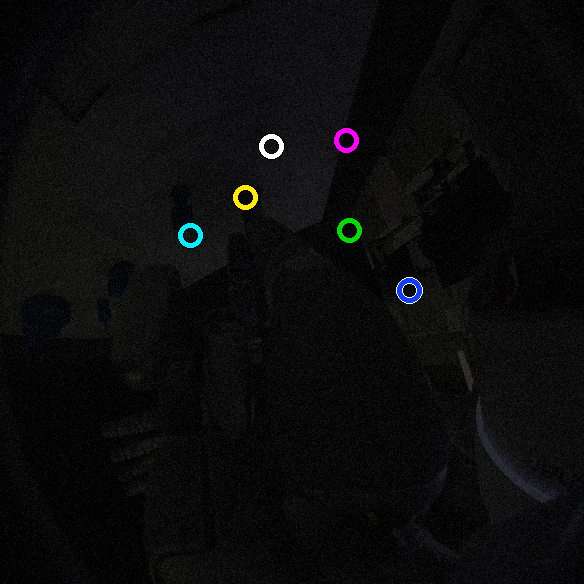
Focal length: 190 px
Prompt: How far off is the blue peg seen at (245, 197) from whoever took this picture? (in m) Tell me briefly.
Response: Estimated at 0.126 m.

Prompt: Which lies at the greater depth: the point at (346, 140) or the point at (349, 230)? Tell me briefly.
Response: Farther: the point at (349, 230)

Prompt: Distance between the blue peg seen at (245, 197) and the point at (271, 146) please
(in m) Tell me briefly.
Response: It's about 0.036 m.

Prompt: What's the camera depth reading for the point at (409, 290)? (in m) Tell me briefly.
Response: I'd estimate 1.284 m.

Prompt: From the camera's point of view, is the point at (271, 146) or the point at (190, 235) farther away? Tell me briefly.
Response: The point at (190, 235) is further.

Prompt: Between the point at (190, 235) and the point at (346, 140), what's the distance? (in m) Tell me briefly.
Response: Just about 0.145 m.

